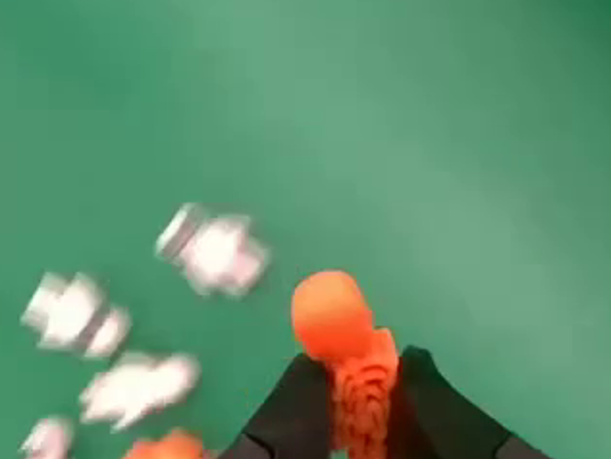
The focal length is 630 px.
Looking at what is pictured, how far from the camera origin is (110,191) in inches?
9.44

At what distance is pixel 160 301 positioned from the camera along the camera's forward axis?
22.4 centimetres

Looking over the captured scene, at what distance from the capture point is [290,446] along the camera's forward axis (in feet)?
0.23

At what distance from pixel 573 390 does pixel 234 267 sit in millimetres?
115

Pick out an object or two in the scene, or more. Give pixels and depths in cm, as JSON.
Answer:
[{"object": "orange figurine", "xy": [334, 319], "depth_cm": 9.5}]

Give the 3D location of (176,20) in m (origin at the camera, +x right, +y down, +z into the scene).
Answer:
(-0.051, -0.082, 0.254)

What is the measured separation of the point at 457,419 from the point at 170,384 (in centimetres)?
15.1

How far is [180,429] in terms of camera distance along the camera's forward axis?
21.1 centimetres

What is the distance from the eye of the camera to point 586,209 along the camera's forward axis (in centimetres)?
20.1

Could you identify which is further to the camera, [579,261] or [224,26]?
[224,26]

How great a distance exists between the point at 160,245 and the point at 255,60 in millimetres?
78

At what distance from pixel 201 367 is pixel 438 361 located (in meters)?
0.08

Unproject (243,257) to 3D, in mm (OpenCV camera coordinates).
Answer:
(-21, 10, 217)

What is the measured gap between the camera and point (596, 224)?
0.20 metres

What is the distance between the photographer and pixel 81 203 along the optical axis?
0.24 metres

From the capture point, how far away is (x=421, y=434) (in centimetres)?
7.9

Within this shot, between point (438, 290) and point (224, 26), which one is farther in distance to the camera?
point (224, 26)
